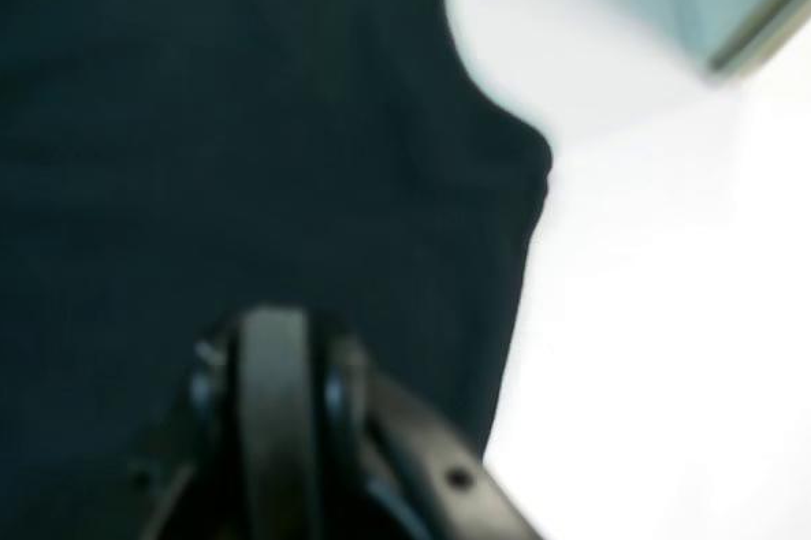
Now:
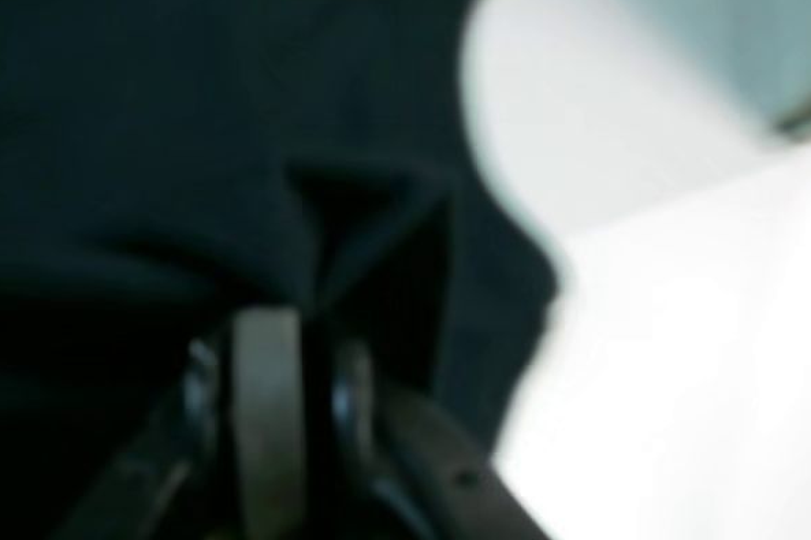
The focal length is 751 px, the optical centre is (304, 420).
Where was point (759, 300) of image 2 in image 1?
[724, 192]
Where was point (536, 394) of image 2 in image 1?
[541, 269]
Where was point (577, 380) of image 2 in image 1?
[585, 256]
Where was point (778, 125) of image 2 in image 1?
[711, 63]
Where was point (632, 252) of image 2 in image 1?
[611, 157]
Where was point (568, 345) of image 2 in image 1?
[560, 225]
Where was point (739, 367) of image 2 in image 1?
[718, 243]
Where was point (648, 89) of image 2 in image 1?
[600, 38]
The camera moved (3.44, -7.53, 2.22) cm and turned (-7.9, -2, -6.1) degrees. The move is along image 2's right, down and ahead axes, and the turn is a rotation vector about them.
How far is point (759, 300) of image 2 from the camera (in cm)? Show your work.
Same point in image 1: (724, 192)
Lens distortion: small
With the camera's turn undone = (724, 192) rotated by (7.9, 2, 6.1) degrees = (811, 119)
Parallax in y = 119 - 300 = -181 px
Pixels from centre = 119 - 420 = -301 px
Depth = (focal length * move down - pixels from centre * move ahead) / parallax = (751 * (-7.53) - (-301) * 2.22) / (-181) = (-5655.03 - (-668.22)) / (-181) = -4986.81 / (-181) = 27.6 cm
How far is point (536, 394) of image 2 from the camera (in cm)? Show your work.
Same point in image 1: (541, 269)
Lens distortion: small
With the camera's turn undone = (541, 269) rotated by (7.9, 2, 6.1) degrees = (601, 184)
Parallax in y = 184 - 394 = -210 px
Pixels from centre = 184 - 420 = -236 px
Depth = (focal length * move down - pixels from centre * move ahead) / parallax = (751 * (-7.53) - (-236) * 2.22) / (-210) = (-5655.03 - (-523.92)) / (-210) = -5131.11 / (-210) = 24.4 cm
